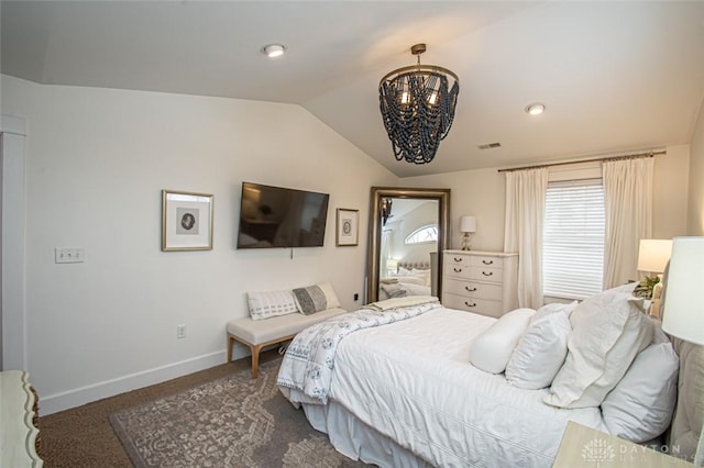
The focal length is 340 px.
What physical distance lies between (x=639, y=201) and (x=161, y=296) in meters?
4.64

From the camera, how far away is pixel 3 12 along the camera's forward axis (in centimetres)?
155

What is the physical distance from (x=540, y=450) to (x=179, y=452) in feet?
6.54

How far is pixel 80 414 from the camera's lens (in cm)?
246

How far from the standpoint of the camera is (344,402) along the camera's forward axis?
2029 millimetres

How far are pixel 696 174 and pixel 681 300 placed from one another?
2.64 metres

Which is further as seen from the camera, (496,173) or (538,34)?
(496,173)

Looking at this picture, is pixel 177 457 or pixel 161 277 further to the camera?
pixel 161 277

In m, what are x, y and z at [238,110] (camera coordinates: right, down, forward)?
(-1.16, -1.26, 3.43)

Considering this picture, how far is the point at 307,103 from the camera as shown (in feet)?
12.7

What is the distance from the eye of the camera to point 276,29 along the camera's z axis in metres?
2.04

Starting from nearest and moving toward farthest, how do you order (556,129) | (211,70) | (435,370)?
(435,370) → (211,70) → (556,129)

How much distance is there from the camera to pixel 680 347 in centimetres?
146

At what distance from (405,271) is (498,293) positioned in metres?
1.27

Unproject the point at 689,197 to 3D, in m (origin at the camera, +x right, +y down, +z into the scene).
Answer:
(3.06, -0.33, 3.07)

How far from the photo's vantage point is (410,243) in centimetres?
486

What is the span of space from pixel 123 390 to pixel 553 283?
14.7ft

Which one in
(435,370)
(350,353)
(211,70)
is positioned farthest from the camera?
(211,70)

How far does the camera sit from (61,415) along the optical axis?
244 centimetres

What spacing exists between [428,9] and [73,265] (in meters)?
3.06

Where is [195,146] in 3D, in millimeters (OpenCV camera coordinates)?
(-1461, -815, 3150)

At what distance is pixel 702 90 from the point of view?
2.54 m

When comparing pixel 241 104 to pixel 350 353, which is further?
pixel 241 104
